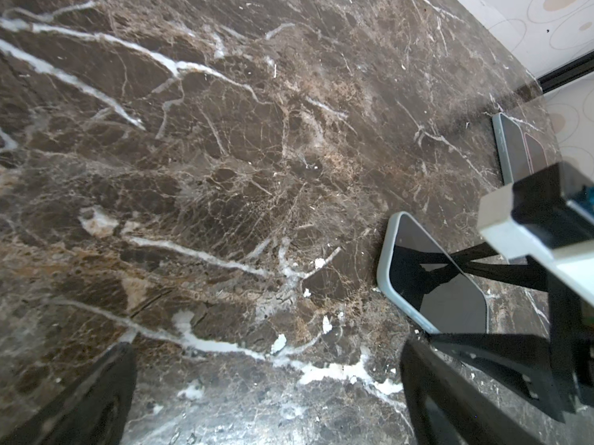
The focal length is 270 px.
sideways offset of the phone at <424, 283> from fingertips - right by 0.136 m
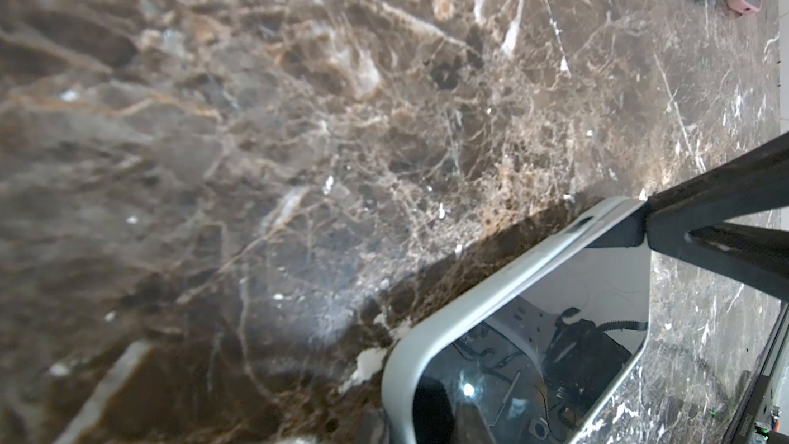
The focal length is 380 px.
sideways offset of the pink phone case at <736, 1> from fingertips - right by 0.253 m
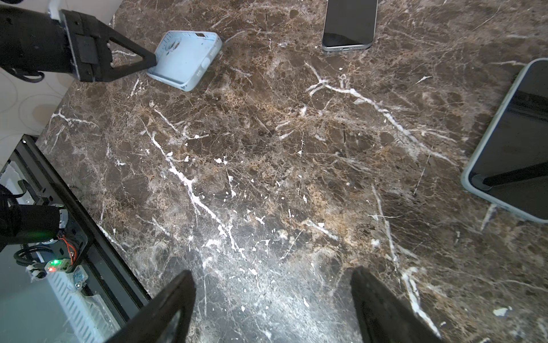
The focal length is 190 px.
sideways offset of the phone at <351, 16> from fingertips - right by 0.116 m
